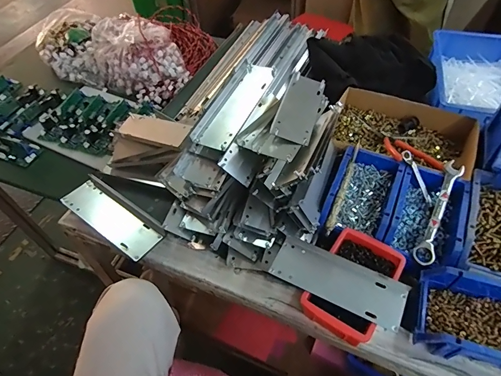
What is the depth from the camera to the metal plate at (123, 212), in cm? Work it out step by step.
Edges: (89, 174), (164, 236)
Actual span across the view ≈ 16.3 cm
Span in pixels = √((164 − 89)² + (236 − 174)²) = 97 px
Focal length ≈ 350 px
Depth = focal length × actual span ÷ span in pixels = 350 × 16.3 ÷ 97 = 58.8 cm
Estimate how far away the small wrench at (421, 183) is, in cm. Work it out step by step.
Edges: (404, 150), (431, 205)
Actual span across the view ≈ 10.3 cm
Span in pixels = √((431 − 404)² + (205 − 150)²) = 61 px
Depth = focal length × actual span ÷ span in pixels = 350 × 10.3 ÷ 61 = 59.1 cm
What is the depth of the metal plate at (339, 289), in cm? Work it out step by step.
Edges: (275, 255), (404, 311)
Actual span across the view ≈ 19.4 cm
Span in pixels = √((404 − 275)² + (311 − 255)²) = 141 px
Depth = focal length × actual span ÷ span in pixels = 350 × 19.4 ÷ 141 = 48.2 cm
